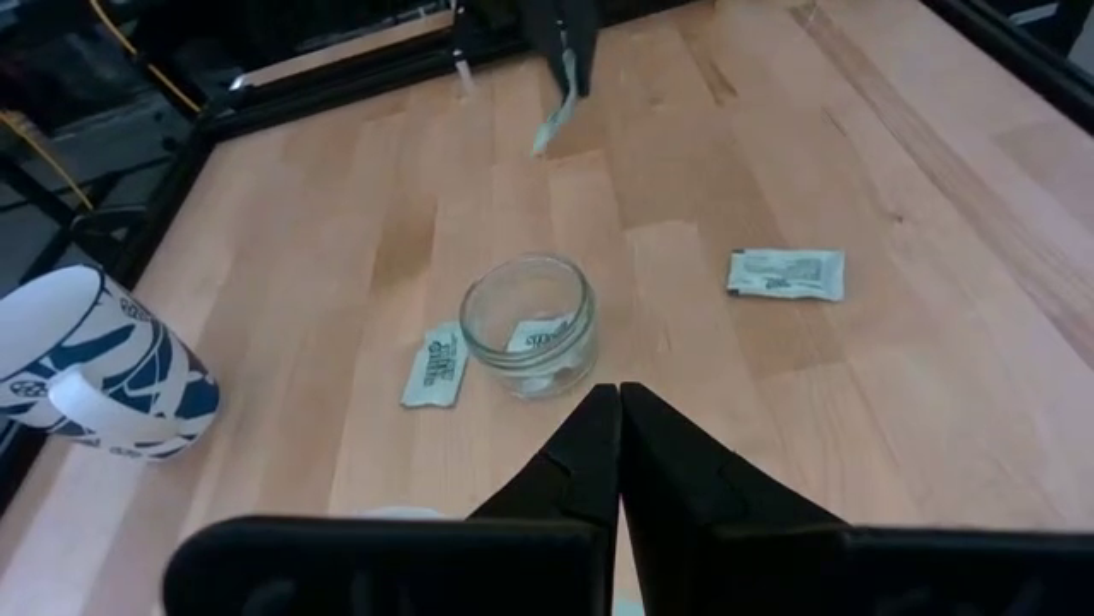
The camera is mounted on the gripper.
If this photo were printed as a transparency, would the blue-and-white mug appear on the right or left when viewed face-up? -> Left.
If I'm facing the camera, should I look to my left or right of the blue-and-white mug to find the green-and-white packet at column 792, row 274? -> Left.
